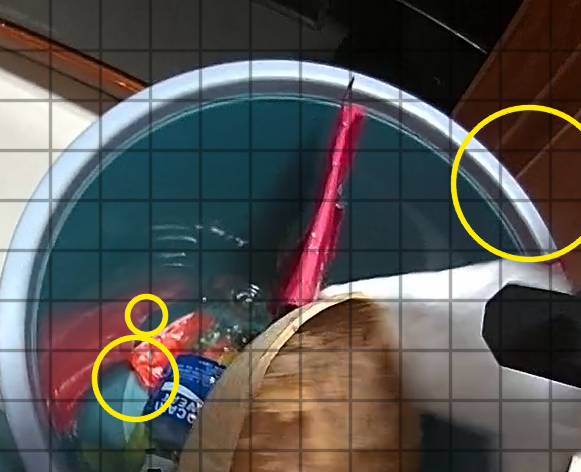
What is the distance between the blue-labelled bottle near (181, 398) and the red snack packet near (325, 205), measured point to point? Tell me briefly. Estimated: 18.1 centimeters.
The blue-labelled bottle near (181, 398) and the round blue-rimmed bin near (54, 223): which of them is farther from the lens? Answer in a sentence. The blue-labelled bottle is the more distant one.
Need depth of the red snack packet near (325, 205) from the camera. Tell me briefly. Around 19.2 centimeters.
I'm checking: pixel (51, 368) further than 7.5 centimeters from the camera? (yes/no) yes
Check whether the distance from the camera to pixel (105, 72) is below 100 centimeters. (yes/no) yes
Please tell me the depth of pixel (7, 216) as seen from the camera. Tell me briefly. Approximately 64.0 centimeters.
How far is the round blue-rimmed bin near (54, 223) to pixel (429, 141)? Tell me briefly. Somewhere around 16.8 centimeters.
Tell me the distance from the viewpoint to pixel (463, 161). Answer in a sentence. Pixel (463, 161) sits about 24.3 centimeters away.
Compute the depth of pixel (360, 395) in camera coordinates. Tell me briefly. Around 14.8 centimeters.
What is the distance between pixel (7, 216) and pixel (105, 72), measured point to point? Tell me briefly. 22.9 centimeters or so.
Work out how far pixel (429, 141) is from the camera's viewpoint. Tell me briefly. Roughly 24.7 centimeters.
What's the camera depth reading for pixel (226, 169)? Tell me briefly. Around 26.6 centimeters.
